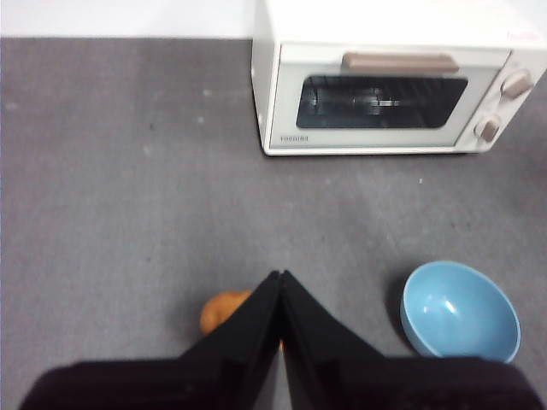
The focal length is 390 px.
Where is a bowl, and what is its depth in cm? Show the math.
Position in the image: (461, 310)
Opposite edges: (400, 305), (516, 315)
Span in pixels = √((516 - 400)² + (315 - 305)²) = 116 px
Real span ≈ 12.2 cm
Depth = focal length × real span / span in pixels = 390 × 12.2 / 116 = 41.0 cm
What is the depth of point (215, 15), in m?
0.758
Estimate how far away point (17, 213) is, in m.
0.478
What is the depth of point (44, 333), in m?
0.393
